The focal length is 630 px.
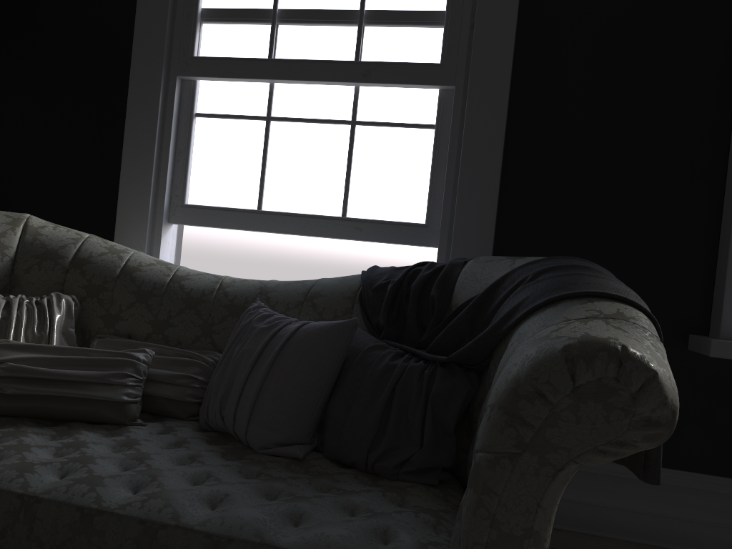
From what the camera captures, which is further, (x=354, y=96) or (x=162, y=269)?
(x=354, y=96)

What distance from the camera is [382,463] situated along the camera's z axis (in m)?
1.80

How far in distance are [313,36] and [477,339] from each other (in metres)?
1.90

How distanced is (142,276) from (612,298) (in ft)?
5.97

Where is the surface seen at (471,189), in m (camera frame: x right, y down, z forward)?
(0.46, -0.43, 2.77)

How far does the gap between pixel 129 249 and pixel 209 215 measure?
504 mm

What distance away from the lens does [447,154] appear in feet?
9.45

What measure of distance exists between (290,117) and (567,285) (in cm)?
188

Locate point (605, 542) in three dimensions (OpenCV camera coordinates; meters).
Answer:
(1.01, 1.08, 2.68)

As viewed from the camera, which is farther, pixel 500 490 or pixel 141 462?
pixel 141 462

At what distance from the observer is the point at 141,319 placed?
8.10 feet

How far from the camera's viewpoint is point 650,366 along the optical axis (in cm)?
116

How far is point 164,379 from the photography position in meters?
2.22

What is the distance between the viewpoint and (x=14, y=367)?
6.59 feet

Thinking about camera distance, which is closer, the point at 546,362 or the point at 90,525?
the point at 546,362

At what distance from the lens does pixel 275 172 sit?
3.08 m

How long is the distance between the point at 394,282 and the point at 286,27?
153 centimetres

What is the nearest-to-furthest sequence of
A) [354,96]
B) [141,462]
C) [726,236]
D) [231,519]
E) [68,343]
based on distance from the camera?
[231,519], [141,462], [68,343], [726,236], [354,96]

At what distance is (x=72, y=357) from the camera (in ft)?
6.83

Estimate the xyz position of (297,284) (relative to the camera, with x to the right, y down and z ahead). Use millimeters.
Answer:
(-273, -9, 2505)

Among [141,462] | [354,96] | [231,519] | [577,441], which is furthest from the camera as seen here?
[354,96]

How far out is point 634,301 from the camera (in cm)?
151

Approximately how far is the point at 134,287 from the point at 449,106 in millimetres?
1579
